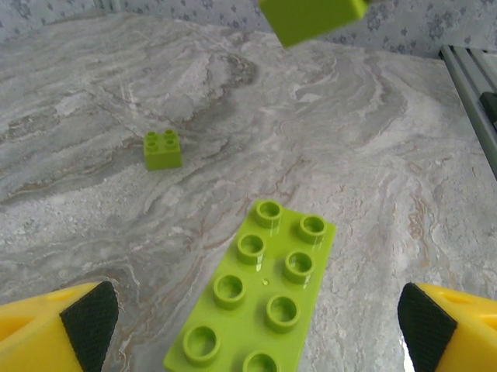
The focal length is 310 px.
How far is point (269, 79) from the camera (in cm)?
43.1
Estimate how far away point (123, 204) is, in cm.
25.0
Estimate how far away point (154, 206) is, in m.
0.250
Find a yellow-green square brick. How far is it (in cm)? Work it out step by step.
Position in the image: (161, 146)
Opposite edges: (143, 152), (179, 147)
Apparent span = √((179 - 143)² + (152 - 147)²) = 36 px
True span ≈ 3.2 cm
Depth = focal length · true span / apparent span = 310 · 3.2 / 36 = 27.6 cm
